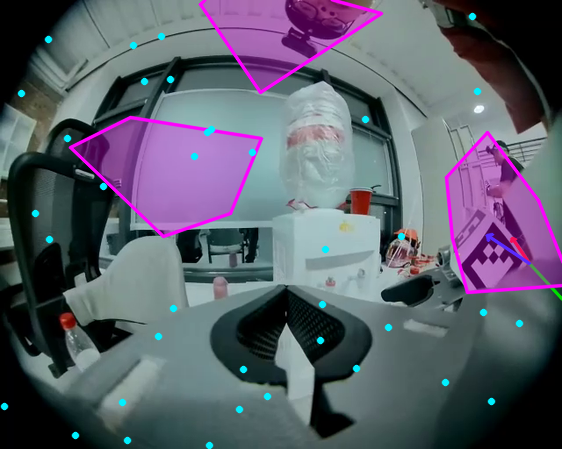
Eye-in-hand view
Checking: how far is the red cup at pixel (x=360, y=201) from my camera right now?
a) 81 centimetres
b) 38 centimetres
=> b) 38 centimetres
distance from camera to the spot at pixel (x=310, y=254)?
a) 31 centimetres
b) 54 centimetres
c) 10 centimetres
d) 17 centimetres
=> a) 31 centimetres
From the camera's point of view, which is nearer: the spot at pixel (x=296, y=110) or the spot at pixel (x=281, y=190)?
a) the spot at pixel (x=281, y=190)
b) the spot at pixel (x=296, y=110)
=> b) the spot at pixel (x=296, y=110)
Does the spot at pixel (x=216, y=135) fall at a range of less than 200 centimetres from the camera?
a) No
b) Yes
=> b) Yes
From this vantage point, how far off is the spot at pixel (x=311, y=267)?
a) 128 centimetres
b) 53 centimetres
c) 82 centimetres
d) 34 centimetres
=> d) 34 centimetres
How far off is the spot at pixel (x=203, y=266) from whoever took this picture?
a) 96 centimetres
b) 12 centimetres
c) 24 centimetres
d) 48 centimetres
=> a) 96 centimetres
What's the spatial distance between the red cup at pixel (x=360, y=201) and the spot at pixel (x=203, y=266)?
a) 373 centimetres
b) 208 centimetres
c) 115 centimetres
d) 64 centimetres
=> c) 115 centimetres
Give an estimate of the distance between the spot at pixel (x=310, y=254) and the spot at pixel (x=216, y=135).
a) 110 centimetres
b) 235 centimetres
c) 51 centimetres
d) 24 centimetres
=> a) 110 centimetres
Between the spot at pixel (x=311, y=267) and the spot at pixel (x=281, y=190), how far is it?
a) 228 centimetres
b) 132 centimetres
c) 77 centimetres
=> c) 77 centimetres
